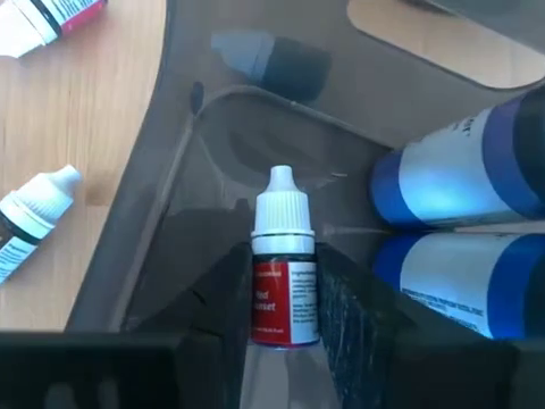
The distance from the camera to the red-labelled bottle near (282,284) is 4in.
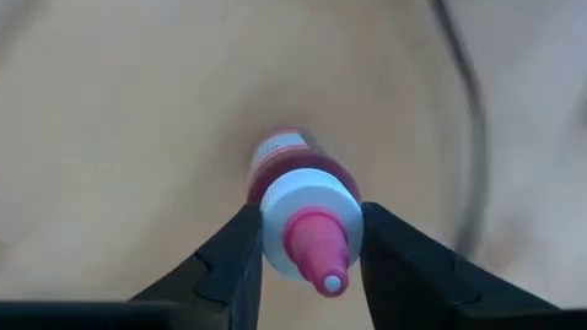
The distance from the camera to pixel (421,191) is 9in.
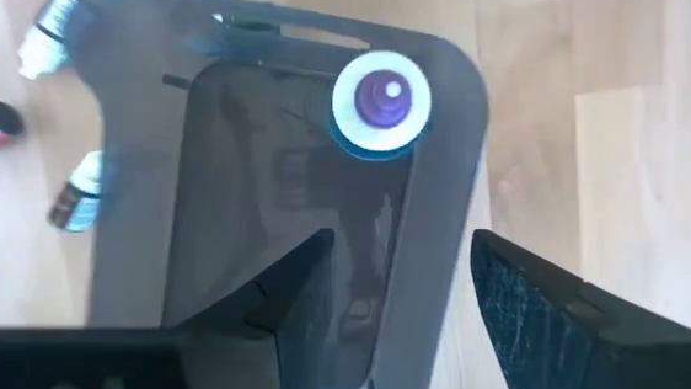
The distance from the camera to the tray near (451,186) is 8in.
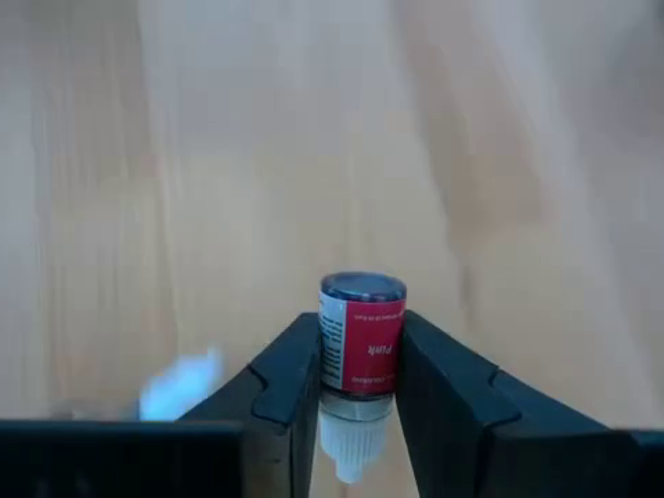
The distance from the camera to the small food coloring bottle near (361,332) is 3in.
